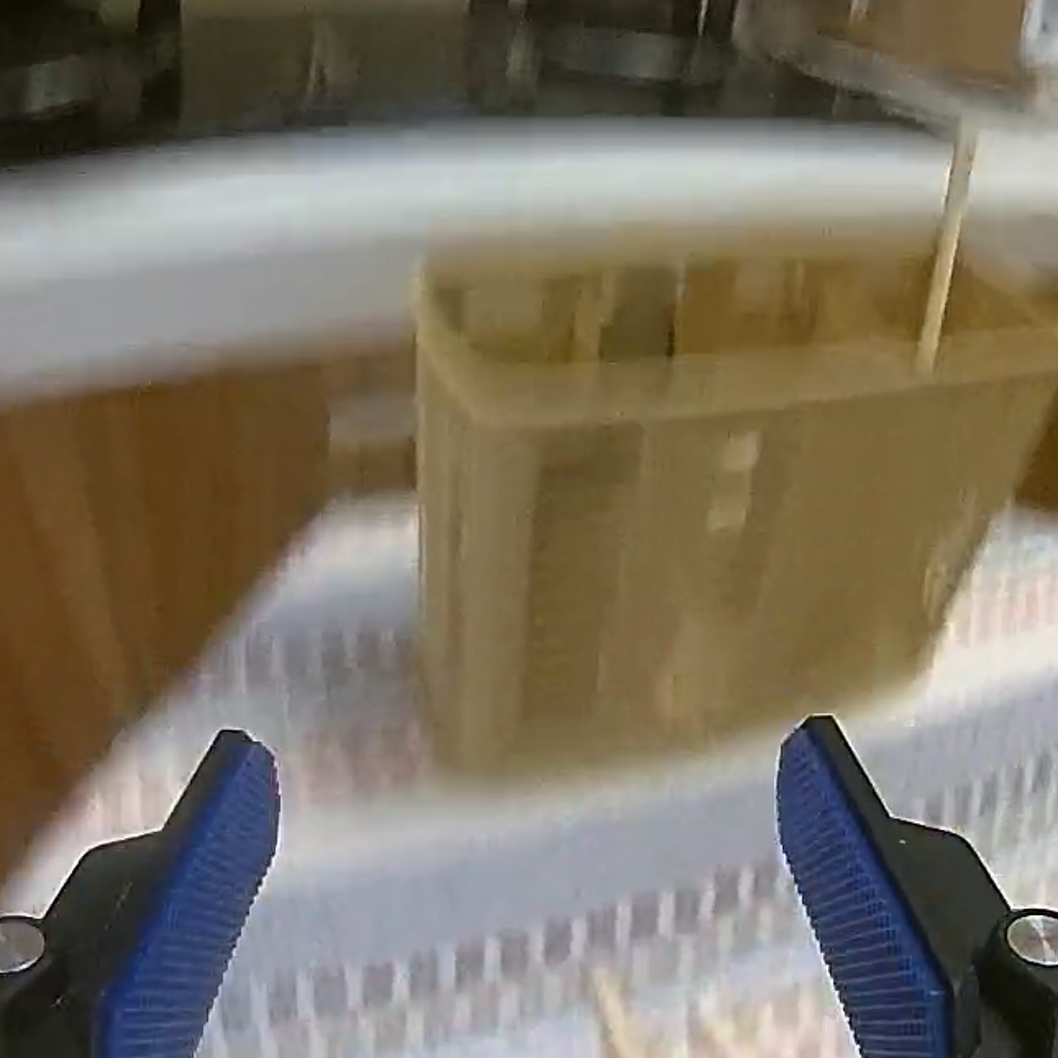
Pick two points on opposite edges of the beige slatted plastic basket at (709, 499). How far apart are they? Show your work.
Actual span ≈ 15.6 cm
Opposite edges: (733, 239), (767, 726)
Apparent span = √((767 − 733)² + (726 − 239)²) = 488 px
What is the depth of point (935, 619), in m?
0.329
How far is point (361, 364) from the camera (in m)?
0.402
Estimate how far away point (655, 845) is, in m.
0.290
